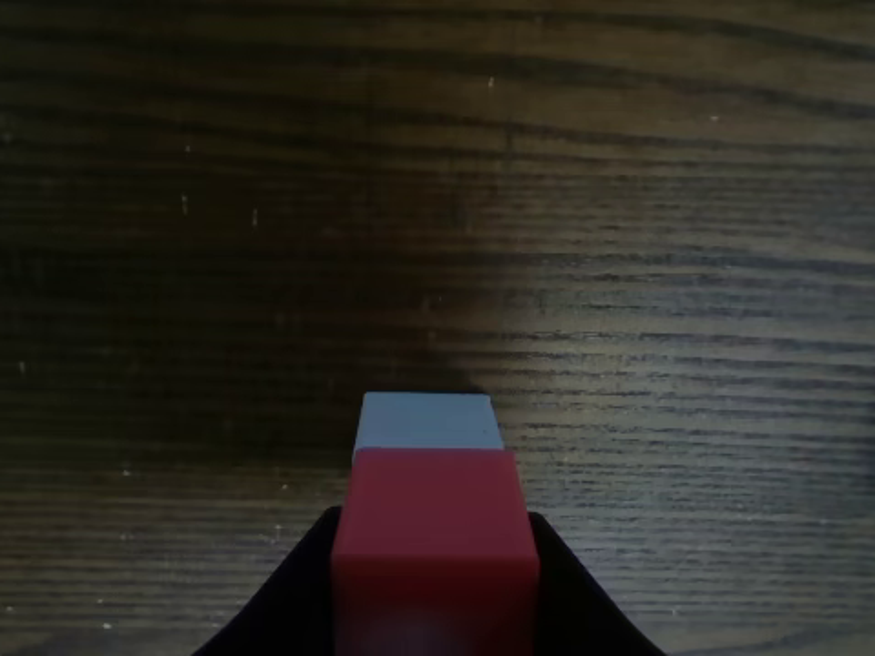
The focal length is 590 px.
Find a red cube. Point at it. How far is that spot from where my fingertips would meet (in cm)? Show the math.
Where the fingertips would meet: pixel (427, 548), depth ≈ 9.6 cm
Red cube: pixel (432, 558), depth ≈ 7.4 cm
Forward = object depth − fingertip depth = 7.4 − 9.6 = -2.2 cm
Right of the fingertips ≈ 0.1 cm
Down from the fingertips ≈ -0.7 cm
Total distance = √(forward² + right² + down²) = √((-2.2)² + 0.1² + (-0.7)²) = 2.3 cm
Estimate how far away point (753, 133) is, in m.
0.110
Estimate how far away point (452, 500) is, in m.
0.084
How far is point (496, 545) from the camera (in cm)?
7.6
